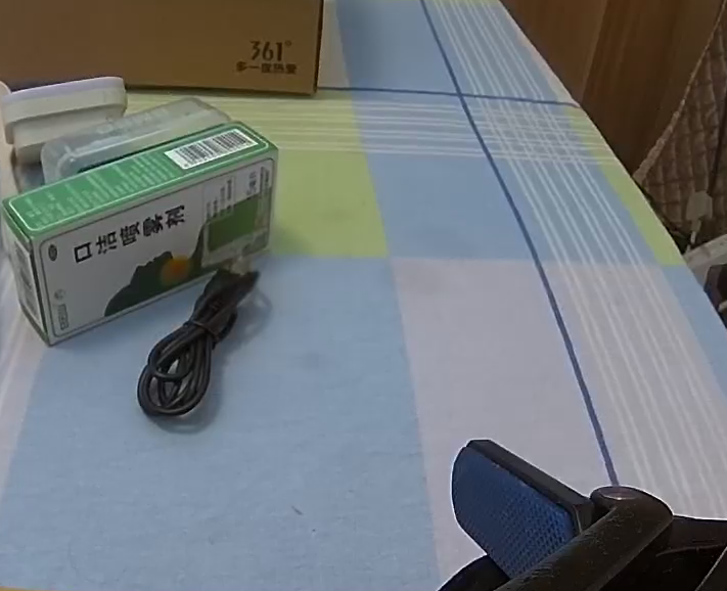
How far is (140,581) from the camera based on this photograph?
0.22m

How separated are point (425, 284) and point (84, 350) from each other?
6.06 inches

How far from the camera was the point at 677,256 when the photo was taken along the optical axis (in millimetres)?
394

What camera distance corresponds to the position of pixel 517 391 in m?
0.31

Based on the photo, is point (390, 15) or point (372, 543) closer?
point (372, 543)

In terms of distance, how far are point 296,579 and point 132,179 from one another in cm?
16.3

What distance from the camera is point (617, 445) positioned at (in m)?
0.29

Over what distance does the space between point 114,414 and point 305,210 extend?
0.516 ft

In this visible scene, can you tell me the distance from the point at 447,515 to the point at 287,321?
0.11 metres

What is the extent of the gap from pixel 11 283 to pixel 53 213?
6.9 centimetres

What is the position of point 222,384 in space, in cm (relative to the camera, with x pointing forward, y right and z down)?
(28.9, -5.4, 3.5)

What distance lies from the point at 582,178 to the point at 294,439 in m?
0.26

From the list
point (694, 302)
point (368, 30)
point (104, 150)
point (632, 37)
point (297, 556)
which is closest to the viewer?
point (297, 556)

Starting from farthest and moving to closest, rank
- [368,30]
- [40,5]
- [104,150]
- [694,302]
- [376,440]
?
[368,30], [40,5], [694,302], [104,150], [376,440]

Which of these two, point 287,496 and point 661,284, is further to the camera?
point 661,284

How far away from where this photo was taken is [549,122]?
0.49 metres

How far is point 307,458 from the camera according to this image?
26.9 cm

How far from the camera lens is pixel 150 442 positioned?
0.26m

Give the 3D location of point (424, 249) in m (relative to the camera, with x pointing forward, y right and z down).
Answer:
(0.370, 0.030, -0.022)

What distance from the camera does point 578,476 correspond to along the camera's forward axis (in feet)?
0.91

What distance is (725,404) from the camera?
1.022 ft

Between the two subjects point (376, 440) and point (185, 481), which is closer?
point (185, 481)

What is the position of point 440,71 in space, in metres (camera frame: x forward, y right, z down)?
(0.528, 0.058, -0.158)
